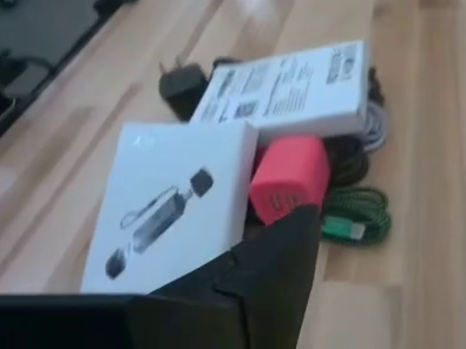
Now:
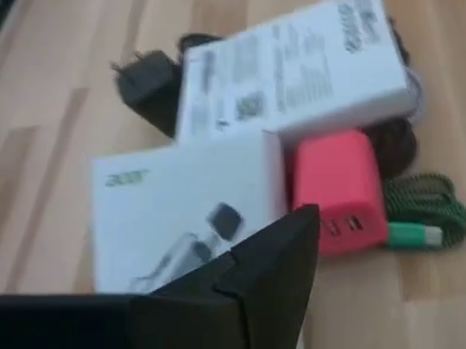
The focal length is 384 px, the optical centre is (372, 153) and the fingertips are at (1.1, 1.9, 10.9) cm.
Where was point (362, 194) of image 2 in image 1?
[301, 177]
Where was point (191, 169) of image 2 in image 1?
[189, 141]
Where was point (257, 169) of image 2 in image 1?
[234, 148]
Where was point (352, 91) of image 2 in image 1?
[318, 109]
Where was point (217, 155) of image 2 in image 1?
[211, 136]
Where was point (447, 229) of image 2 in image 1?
[372, 232]
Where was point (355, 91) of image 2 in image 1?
[321, 110]
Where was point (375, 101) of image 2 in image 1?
[333, 119]
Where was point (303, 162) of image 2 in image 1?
[270, 152]
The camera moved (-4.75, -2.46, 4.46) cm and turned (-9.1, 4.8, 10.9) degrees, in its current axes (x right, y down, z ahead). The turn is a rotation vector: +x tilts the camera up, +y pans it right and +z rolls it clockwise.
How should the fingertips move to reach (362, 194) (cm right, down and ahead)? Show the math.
Match in image 1: (301, 177)
Lens distortion: small
Without the rotation = (301, 177) rotated by (9.1, -4.8, -10.9) degrees = (267, 132)
Parallax in x = 267 - 362 = -95 px
Pixels from centre = 267 - 372 = -105 px
Depth = (focal length * move right - pixels from centre * move ahead) / parallax = (384 * (-4.75) - (-105) * 4.46) / (-95) = (-1824 - (-468.3)) / (-95) = -1355.7 / (-95) = 14.3 cm
Right of the camera = (x - centre x) * depth / focal length = (362 - 372) * 14.3 / 384 = -0.4 cm
Down from the camera = (y - centre y) * depth / focal length = (194 - 153) * 14.3 / 384 = 1.5 cm
From the fingertips = (right, down, depth) - fingertips = (-0.4, 1.5, 14.3) - (1.1, 1.9, 10.9) = (-1.5, -0.4, 3.4) cm
Between the fingers? no
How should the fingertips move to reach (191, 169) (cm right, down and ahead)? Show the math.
Match in image 1: (189, 141)
Lens distortion: small
Without the rotation = (189, 141) rotated by (9.1, -4.8, -10.9) degrees = (141, 118)
Parallax in y = 118 - 169 = -51 px
Pixels from centre = 118 - 153 = -35 px
Depth = (focal length * move down - pixels from centre * move ahead) / parallax = (384 * (-2.46) - (-35) * 4.46) / (-51) = (-944.64 - (-156.1)) / (-51) = -788.54 / (-51) = 15.5 cm
Right of the camera = (x - centre x) * depth / focal length = (191 - 372) * 15.5 / 384 = -7.3 cm
Down from the camera = (y - centre y) * depth / focal length = (169 - 153) * 15.5 / 384 = 0.6 cm
From the fingertips = (right, down, depth) - fingertips = (-7.3, 0.6, 15.5) - (1.1, 1.9, 10.9) = (-8.4, -1.3, 4.6) cm
Between the fingers? no
